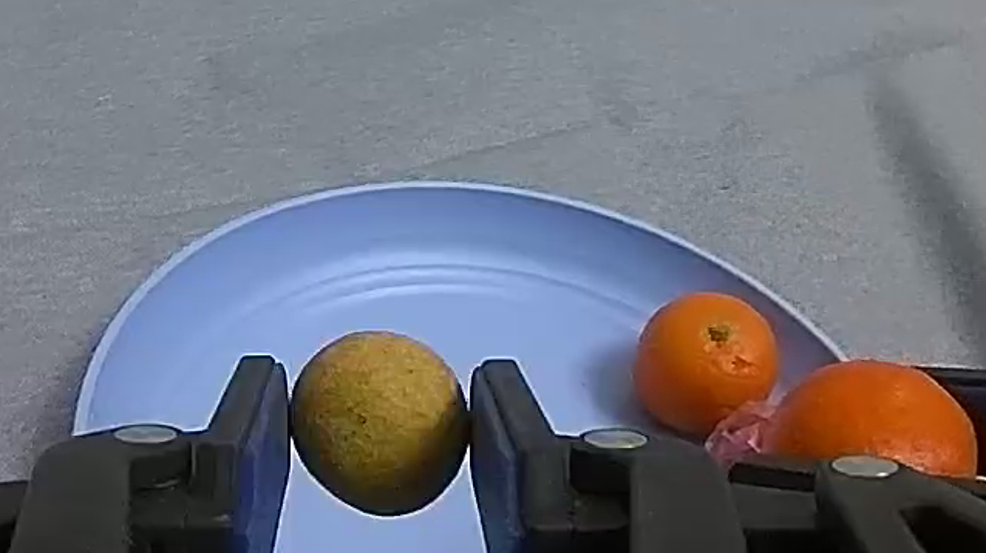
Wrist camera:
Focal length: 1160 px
Is the blue plate at (x=482, y=272) at a smaller or larger distance from the camera than the yellow-green fruit at (x=380, y=425)? Say closer or farther.
=> farther
Is the measured width of the yellow-green fruit at (x=380, y=425) above 0.5 inches?
=> yes
In the wrist camera image, does the orange fruit at (x=707, y=356) need to be moved right or left to be at the blue plate at (x=482, y=272)?
=> left
To end up at the blue plate at (x=482, y=272), should the small orange at (x=895, y=411) be nudged left or right?
=> left
From where the camera sits, is the small orange at (x=895, y=411) closer or farther than the orange fruit at (x=707, y=356)?
=> closer
The yellow-green fruit at (x=380, y=425) is the destination. Which way should the orange fruit at (x=707, y=356) be pushed: left or right?
=> left
Judging by the image, which way, down or up, should the orange fruit at (x=707, y=356) go to reach the blue plate at (x=482, y=272)?
=> up
